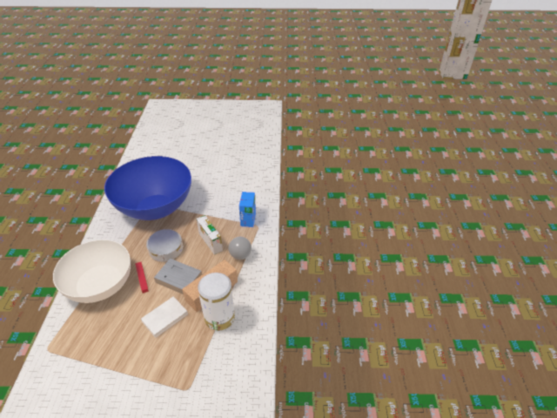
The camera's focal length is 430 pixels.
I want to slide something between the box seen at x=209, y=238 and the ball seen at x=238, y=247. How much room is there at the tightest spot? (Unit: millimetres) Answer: 20mm
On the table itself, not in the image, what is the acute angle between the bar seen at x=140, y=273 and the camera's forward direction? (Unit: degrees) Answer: 23 deg
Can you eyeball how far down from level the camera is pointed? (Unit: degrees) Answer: 43 deg
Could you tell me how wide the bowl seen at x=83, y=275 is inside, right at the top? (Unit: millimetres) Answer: 162mm
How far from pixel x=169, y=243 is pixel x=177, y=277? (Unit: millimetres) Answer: 100mm
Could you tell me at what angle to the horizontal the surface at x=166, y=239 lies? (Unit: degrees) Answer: 0 deg
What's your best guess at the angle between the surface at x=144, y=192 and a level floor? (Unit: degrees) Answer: 41 deg
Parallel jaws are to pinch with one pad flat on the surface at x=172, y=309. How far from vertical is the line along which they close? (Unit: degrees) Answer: 0 deg
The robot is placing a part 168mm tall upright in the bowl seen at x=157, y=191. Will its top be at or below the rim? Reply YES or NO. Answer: NO
